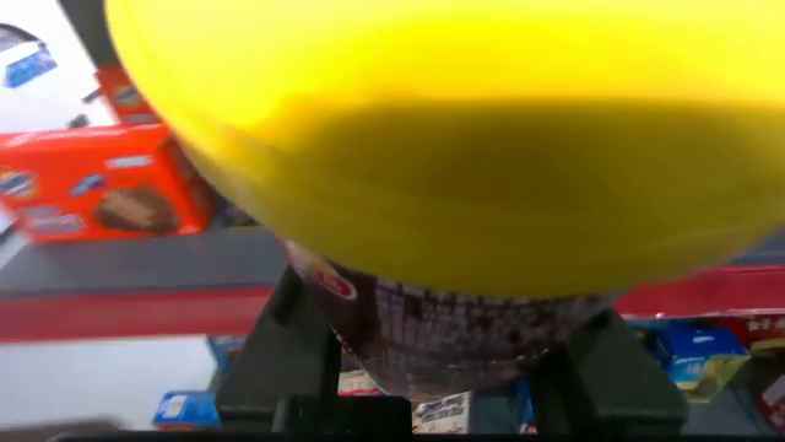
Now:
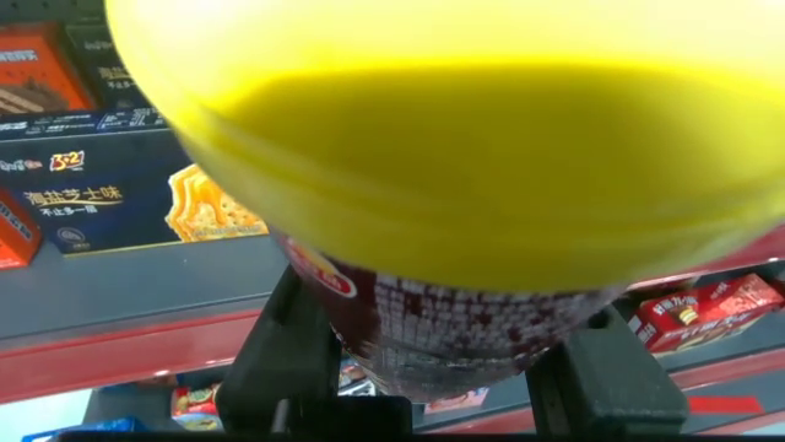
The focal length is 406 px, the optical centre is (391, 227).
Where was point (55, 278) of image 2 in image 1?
[233, 237]
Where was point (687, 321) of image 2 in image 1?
out of view
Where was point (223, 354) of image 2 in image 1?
hidden
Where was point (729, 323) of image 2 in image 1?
out of view
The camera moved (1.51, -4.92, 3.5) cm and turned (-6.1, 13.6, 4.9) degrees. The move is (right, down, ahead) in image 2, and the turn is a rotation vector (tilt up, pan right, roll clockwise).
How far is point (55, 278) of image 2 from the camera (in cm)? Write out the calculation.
Same point in image 1: (233, 237)
Lens distortion: small
With the camera's turn undone = (233, 237) rotated by (6.1, -13.6, -4.9) degrees = (108, 212)
Shift in y = 212 - 278 = -66 px
Pixels from centre = 212 - 227 = -15 px
Depth = (focal length · move down - pixels from centre · move ahead) / shift = (406 · (-4.92) - (-15) · 3.5) / (-66) = (-1997.52 - (-52.5)) / (-66) = -1945.02 / (-66) = 29.5 cm
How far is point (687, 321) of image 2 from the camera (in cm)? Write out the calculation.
Same point in image 1: out of view, so can't triangulate
Depth ≈ 64.8 cm
